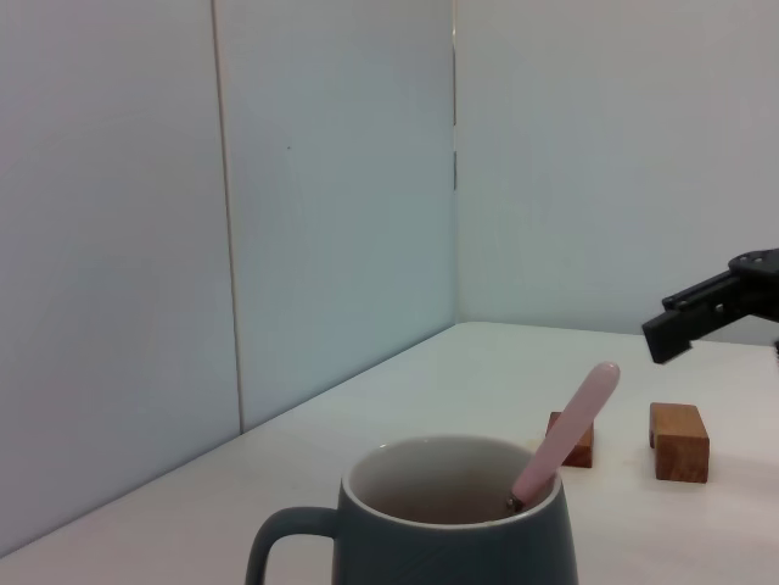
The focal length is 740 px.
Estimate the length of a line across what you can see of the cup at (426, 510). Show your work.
Physical size ≈ 10.2 cm
Edge pixels: (284, 510), (567, 510)
Apparent size = 567 − 284 = 283 px
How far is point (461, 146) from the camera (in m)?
0.85
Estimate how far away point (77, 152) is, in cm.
41.7
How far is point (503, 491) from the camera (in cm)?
28.4
